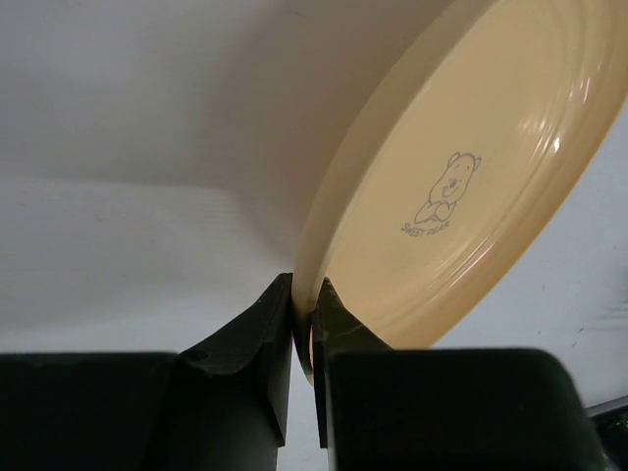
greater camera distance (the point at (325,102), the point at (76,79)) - The point at (325,102)
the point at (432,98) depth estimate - 14.7 cm
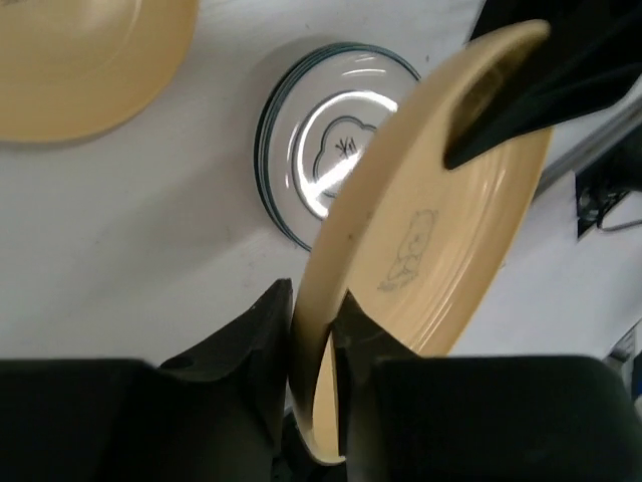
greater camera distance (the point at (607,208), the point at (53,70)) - The point at (607,208)
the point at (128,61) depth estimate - 24.6 cm
